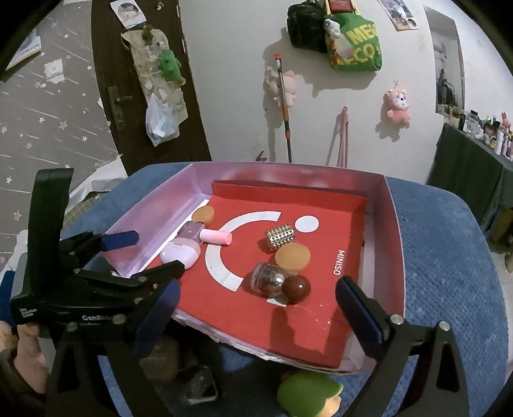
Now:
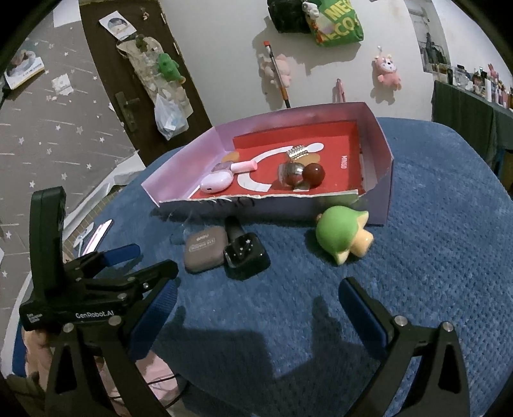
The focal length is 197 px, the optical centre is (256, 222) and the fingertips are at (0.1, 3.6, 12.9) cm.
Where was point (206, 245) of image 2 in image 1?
[157, 361]
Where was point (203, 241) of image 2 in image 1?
[154, 353]
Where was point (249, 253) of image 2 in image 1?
[201, 393]
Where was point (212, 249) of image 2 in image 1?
[162, 367]
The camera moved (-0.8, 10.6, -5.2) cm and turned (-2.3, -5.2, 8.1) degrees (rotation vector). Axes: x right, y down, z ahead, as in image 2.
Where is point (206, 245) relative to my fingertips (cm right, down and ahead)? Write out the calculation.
Match in image 1: (157, 361)
Lens distortion: too large to triangulate
Depth ≈ 19.3 cm
Right of the camera = (x − centre x) × depth ÷ focal length = (206 − 256) × 19.3 ÷ 197 = -4.9 cm
Down from the camera = (y − centre y) × depth ÷ focal length = (245 − 222) × 19.3 ÷ 197 = 2.3 cm
Offset = (right, down, depth) − fingertips = (-4.9, 2.3, 19.3) − (0.1, 3.6, 12.9) = (-5.0, -1.3, 6.4) cm
Between the fingers? no
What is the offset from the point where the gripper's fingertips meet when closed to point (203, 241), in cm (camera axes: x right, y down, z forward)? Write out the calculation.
Match in image 1: (154, 353)
Lens distortion: too large to triangulate
Depth ≈ 19.9 cm
Right of the camera ≈ -5.6 cm
Down from the camera ≈ 2.0 cm
Offset = (right, down, depth) − fingertips = (-5.6, 2.0, 19.9) − (0.1, 3.6, 12.9) = (-5.7, -1.6, 7.0) cm
Between the fingers? no
